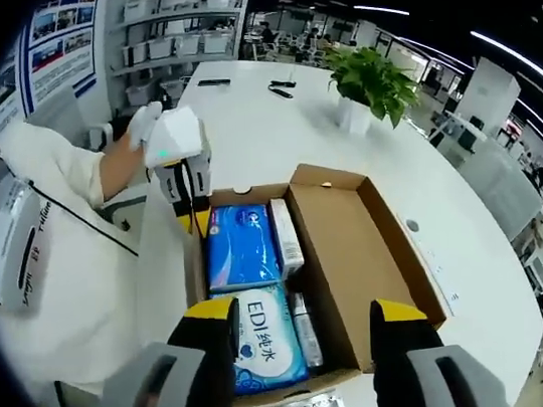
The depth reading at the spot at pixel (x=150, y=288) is 29 cm.
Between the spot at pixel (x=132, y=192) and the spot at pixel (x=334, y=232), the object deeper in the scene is the spot at pixel (x=132, y=192).
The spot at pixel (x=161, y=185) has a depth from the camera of 27 cm.
